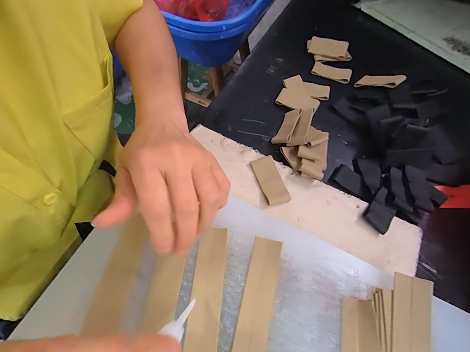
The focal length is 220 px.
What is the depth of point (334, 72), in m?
0.352
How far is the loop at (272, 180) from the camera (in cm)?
25.8
